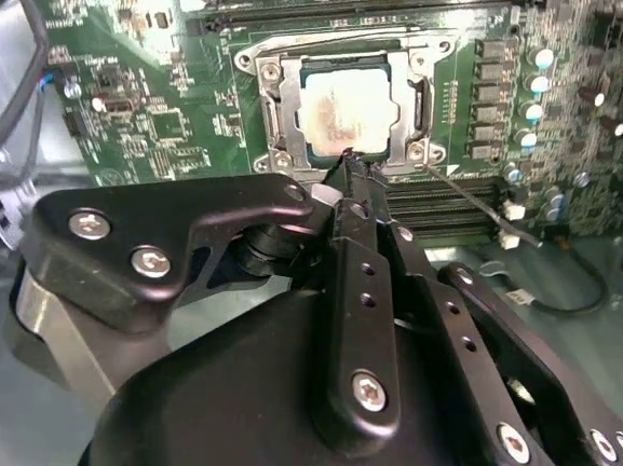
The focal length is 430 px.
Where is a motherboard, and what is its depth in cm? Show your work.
Location: (474, 66)
Opposite edges: (59, 93), (622, 93)
Apparent size = 622 − 59 = 563 px
Real size ≈ 27.9 cm
Depth = focal length × real size ÷ apparent size = 430 × 27.9 ÷ 563 = 21.3 cm
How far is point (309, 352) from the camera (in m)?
0.073
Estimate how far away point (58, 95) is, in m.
0.212
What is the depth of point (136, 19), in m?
0.191
